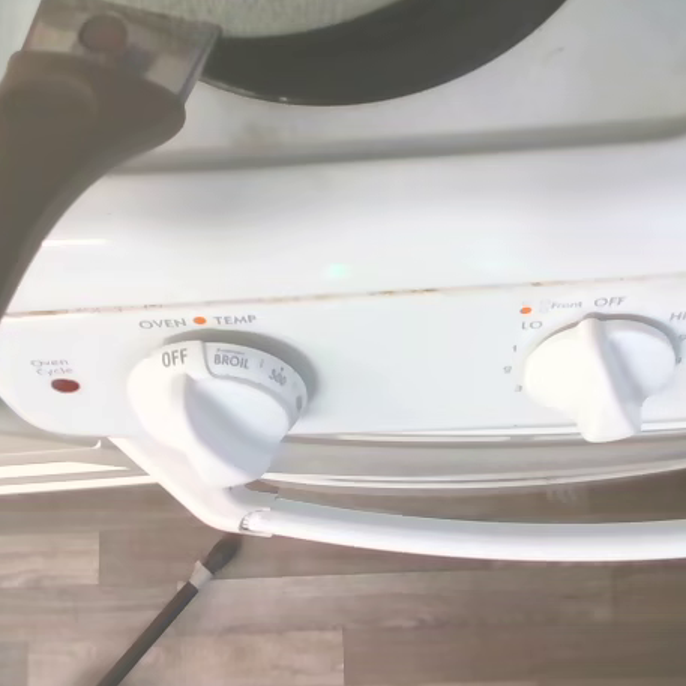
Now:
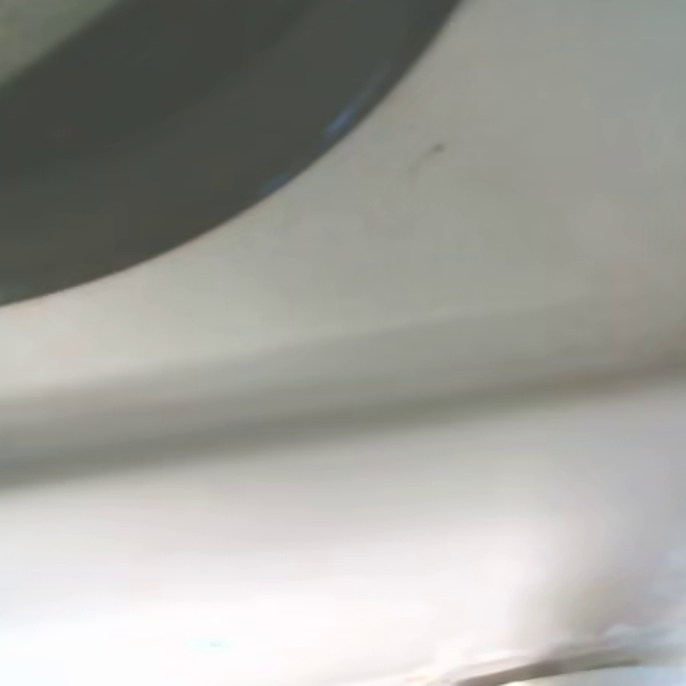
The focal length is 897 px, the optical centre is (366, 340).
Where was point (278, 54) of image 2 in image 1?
[490, 7]
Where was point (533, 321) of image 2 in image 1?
[591, 125]
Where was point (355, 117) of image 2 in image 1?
[519, 35]
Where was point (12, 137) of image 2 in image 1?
[381, 34]
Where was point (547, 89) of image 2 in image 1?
[605, 28]
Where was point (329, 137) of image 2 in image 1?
[508, 42]
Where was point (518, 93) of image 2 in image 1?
[592, 29]
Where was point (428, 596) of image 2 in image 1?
[536, 224]
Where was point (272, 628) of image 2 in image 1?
[470, 229]
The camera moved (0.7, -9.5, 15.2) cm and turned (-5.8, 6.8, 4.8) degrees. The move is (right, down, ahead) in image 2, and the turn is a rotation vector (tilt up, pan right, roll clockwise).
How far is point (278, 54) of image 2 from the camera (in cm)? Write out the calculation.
Same point in image 1: (490, 7)
Lens distortion: small
With the camera's turn undone = (490, 7) rotated by (5.8, -6.8, -4.8) degrees = (353, -103)
Disparity in y = -103 − 54 = -157 px
Pixels from centre = -103 − 340 = -443 px
Depth = (focal length × move down − pixels from centre × move ahead) / disparity = (897 × (-9.5) − (-443) × 15.2) / (-157) = (-8521.5 − (-6733.6)) / (-157) = -1787.9 / (-157) = 11.4 cm
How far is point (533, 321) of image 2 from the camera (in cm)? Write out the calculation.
Same point in image 1: (591, 125)
Lens distortion: small
With the camera's turn undone = (591, 125) rotated by (5.8, -6.8, -4.8) degrees = (463, 18)
Disparity in y = 18 − 321 = -303 px
Pixels from centre = 18 − 340 = -322 px
Depth = (focal length × move down − pixels from centre × move ahead) / disparity = (897 × (-9.5) − (-322) × 15.2) / (-303) = (-8521.5 − (-4894.4)) / (-303) = -3627.1 / (-303) = 12.0 cm
